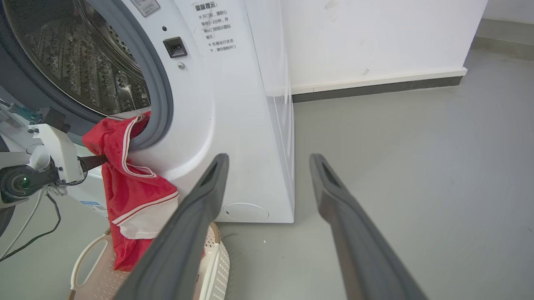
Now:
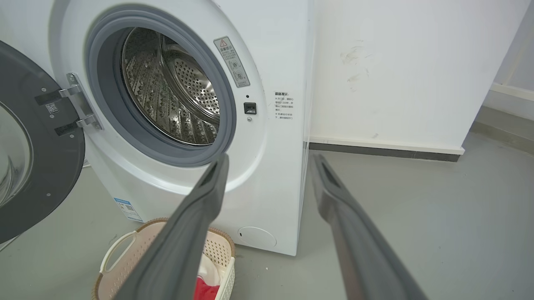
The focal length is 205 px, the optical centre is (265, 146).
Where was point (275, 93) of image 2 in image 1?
[196, 8]
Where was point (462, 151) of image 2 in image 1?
[464, 72]
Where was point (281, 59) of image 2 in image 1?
out of view
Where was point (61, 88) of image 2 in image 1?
out of view
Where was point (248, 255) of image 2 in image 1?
[242, 230]
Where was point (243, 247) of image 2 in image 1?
[235, 223]
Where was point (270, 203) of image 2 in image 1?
[247, 173]
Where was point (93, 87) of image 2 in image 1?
out of view
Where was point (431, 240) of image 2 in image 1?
[443, 176]
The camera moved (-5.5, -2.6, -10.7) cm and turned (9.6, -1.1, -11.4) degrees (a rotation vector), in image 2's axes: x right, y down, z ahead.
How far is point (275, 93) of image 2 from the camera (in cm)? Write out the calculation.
Same point in image 1: (196, 8)
Lens distortion: small
Without the rotation = (196, 8) rotated by (-9.6, 1.1, 11.4) degrees = (229, 44)
Shift in y = 44 - 93 = -49 px
Pixels from centre = 44 - 146 = -102 px
Depth = (focal length * move down - pixels from centre * move ahead) / shift = (205 * (-2.6) - (-102) * (-10.7)) / (-49) = (-533 - 1091.4) / (-49) = -1624.4 / (-49) = 33.2 cm
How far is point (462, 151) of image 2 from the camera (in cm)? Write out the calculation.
Same point in image 1: (464, 72)
Lens distortion: too large to triangulate
Estimated depth ≈ 87.2 cm
